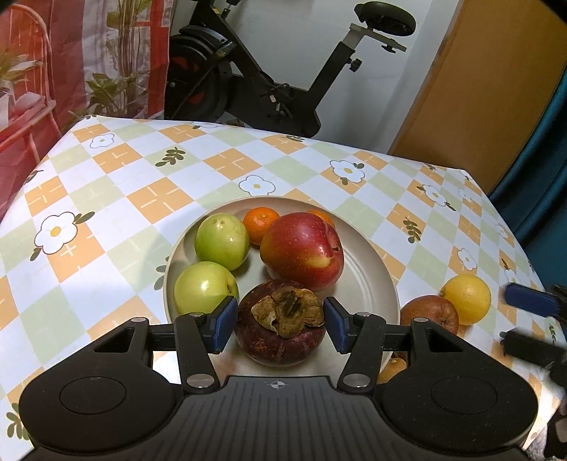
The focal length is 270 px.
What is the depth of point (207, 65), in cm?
83.6
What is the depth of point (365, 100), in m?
1.04
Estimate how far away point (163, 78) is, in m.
0.82
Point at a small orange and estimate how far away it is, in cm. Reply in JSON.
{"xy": [257, 221], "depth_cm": 22.8}
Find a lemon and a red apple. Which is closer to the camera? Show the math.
Lemon: at (467, 292), depth ≈ 21.5 cm
Red apple: at (300, 248), depth ≈ 18.0 cm
Compare the depths: 18.0 < 21.5
Answer: red apple
